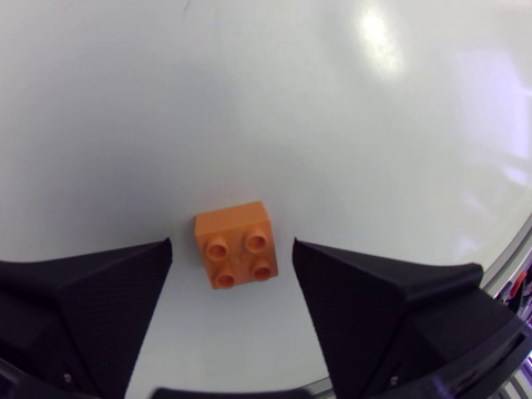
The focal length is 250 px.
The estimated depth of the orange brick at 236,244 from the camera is 102 millimeters.
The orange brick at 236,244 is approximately 31 millimeters in width.
